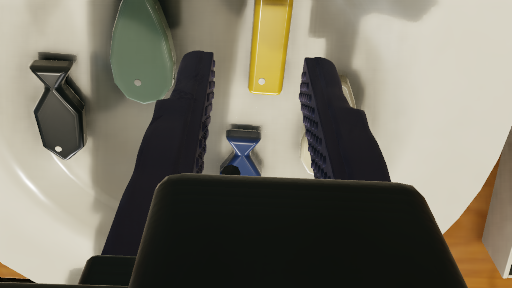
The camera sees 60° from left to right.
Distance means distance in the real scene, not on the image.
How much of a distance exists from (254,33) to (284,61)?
18 millimetres

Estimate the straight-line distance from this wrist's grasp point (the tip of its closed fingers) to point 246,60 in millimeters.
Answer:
40

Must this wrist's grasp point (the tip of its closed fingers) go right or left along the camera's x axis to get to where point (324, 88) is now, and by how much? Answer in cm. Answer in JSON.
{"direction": "right", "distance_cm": 2.1}

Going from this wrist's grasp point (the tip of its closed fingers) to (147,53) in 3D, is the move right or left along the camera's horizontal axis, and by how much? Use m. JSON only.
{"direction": "left", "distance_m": 0.047}

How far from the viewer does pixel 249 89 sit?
7.94 inches

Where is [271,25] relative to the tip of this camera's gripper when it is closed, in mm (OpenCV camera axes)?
(6, -23, 17)

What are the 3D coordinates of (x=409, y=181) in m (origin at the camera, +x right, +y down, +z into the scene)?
(0.077, 0.019, 0.223)

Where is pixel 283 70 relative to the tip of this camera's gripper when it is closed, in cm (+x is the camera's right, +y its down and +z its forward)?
(1.1, -0.7, 3.0)

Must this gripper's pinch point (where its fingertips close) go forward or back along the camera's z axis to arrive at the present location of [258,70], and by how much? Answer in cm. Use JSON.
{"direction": "forward", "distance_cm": 2.9}

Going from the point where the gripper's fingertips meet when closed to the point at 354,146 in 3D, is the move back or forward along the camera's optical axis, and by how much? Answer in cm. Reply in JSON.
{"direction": "back", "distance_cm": 5.3}

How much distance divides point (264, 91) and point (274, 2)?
0.132ft

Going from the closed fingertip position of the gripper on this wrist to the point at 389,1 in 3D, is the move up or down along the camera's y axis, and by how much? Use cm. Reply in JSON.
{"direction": "up", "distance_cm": 3.0}

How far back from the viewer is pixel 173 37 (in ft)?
0.651

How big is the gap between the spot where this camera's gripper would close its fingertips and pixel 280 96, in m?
0.050

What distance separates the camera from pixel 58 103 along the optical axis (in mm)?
203

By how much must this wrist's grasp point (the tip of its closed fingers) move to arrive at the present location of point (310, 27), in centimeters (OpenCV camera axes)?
(2.3, -2.5, 2.9)

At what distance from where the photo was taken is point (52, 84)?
198mm

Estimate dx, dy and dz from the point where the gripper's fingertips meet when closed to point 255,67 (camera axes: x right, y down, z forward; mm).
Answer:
(-1, -8, 28)

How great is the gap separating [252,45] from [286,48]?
15 millimetres

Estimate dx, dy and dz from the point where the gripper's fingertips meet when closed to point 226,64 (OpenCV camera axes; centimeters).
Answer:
(-1.4, -1.1, 3.9)
